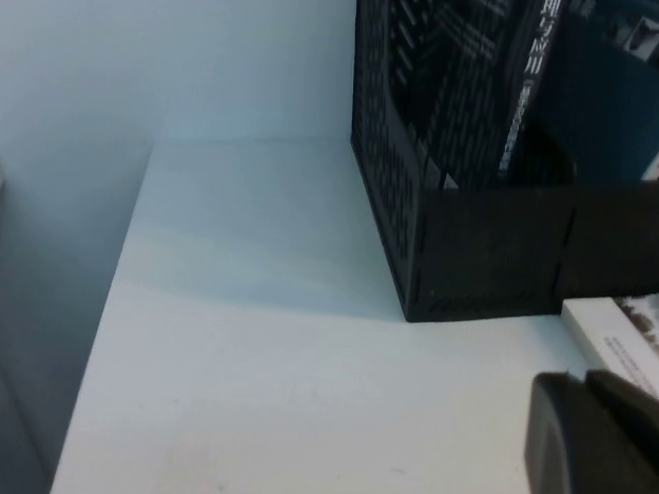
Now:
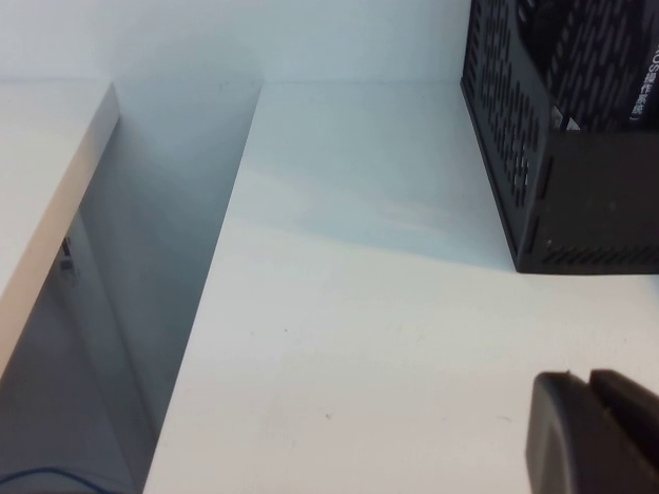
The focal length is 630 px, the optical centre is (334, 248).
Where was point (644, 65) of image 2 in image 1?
[506, 125]
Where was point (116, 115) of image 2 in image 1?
[0, 180]
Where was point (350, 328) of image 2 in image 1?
[244, 392]
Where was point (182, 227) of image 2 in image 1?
[78, 292]
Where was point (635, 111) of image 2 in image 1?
[501, 167]
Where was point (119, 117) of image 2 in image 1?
[3, 182]
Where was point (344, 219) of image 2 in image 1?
[238, 278]
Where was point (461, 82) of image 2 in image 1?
[351, 138]
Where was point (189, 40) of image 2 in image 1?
[76, 104]
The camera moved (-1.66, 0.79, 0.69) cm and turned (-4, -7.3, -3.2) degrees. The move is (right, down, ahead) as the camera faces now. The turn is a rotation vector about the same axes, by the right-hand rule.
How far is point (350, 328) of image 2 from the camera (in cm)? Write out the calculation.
Same point in image 1: (244, 392)
Lens distortion: small
Without the rotation = (244, 392) rotated by (4, 7.3, 3.2) degrees = (319, 342)
Parallax in x = 319 - 350 = -31 px
Pixels from centre = 319 - 334 = -15 px
Depth = (focal length · move right - pixels from centre · move ahead) / parallax = (630 · (-1.66) - (-15) · 0.69) / (-31) = (-1045.8 - (-10.35)) / (-31) = -1035.45 / (-31) = 33.4 cm
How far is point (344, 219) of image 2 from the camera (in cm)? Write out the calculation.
Same point in image 1: (238, 278)
Lens distortion: small
Without the rotation = (238, 278) rotated by (4, 7.3, 3.2) degrees = (319, 231)
Parallax in x = 319 - 344 = -25 px
Pixels from centre = 319 - 334 = -15 px
Depth = (focal length · move right - pixels from centre · move ahead) / parallax = (630 · (-1.66) - (-15) · 0.69) / (-25) = (-1045.8 - (-10.35)) / (-25) = -1035.45 / (-25) = 41.4 cm
